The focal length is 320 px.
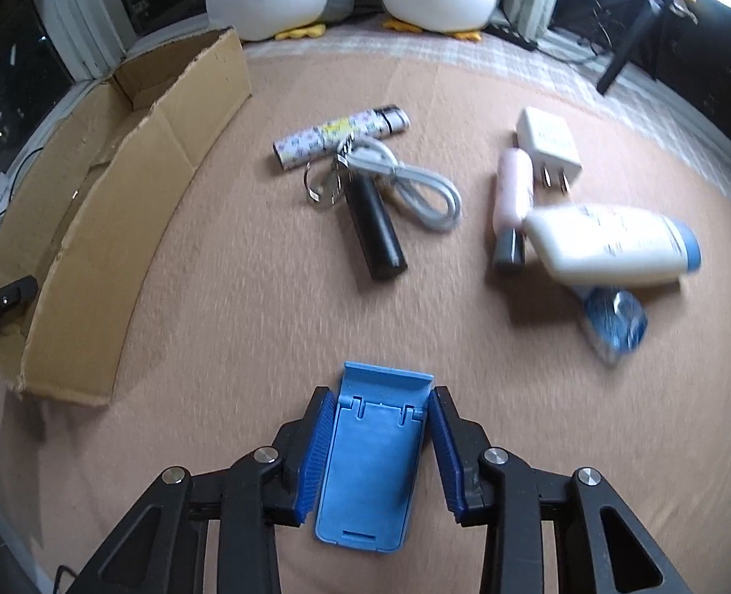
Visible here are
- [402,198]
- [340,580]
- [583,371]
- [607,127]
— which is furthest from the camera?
[607,127]

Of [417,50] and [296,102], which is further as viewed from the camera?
[417,50]

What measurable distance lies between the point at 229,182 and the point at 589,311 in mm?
212

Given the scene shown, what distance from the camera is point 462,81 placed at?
20.5 centimetres

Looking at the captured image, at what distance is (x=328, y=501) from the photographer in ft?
0.334

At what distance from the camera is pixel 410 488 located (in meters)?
0.101

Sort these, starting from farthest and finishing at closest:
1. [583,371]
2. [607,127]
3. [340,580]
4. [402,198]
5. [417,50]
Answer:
1. [417,50]
2. [607,127]
3. [402,198]
4. [583,371]
5. [340,580]

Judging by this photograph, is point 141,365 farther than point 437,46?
No

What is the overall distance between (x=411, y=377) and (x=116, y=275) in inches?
5.88

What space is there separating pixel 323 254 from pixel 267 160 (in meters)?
0.081

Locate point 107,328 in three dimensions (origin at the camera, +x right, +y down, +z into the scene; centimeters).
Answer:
(-13.2, 1.3, 12.1)

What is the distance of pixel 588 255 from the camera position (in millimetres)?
108

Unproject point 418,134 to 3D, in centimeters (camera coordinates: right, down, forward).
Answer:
(3.2, -10.3, 17.9)

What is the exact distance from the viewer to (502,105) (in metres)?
0.192

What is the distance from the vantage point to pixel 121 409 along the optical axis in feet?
0.410

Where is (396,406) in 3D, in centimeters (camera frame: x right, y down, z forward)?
(1.1, 4.0, 11.2)

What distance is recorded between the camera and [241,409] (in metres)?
0.125

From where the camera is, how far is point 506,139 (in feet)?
0.580

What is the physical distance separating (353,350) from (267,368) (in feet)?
0.127

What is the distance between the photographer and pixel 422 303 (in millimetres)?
139

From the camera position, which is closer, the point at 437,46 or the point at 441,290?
the point at 441,290

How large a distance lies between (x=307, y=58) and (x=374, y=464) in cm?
31.2

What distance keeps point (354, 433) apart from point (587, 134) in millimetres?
269
